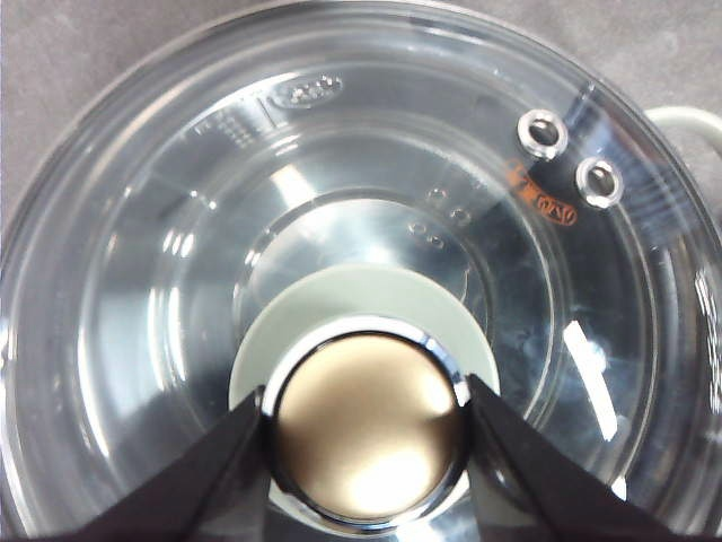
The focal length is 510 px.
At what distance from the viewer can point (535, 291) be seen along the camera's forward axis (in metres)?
0.258

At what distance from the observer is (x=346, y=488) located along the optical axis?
10.7 centimetres

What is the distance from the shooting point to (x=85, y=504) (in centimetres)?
17.5

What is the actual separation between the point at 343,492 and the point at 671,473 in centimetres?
13.1

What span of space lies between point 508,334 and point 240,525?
192 millimetres

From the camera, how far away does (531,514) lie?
0.269ft

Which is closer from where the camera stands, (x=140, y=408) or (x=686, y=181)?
(x=686, y=181)

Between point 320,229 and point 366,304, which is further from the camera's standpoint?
point 320,229

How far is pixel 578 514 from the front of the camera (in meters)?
0.074

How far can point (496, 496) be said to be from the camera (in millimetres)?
98

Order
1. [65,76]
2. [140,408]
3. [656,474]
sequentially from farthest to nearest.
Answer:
[65,76], [140,408], [656,474]

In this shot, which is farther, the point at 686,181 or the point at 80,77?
the point at 80,77

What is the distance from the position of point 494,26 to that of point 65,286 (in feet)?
0.532

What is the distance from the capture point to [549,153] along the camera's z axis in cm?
16.4

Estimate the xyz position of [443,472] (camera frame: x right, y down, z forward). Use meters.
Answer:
(0.014, 0.042, 0.108)

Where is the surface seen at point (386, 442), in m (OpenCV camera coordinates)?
(0.002, 0.036, 0.108)

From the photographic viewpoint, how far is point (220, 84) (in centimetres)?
16.7

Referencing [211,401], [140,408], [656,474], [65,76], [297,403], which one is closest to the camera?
[297,403]

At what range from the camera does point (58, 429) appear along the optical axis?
0.174m

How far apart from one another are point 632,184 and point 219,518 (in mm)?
152

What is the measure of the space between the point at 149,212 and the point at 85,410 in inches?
2.88

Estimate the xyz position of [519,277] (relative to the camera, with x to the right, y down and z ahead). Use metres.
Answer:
(0.073, 0.004, 0.262)

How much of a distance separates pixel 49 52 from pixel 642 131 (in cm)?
31.8
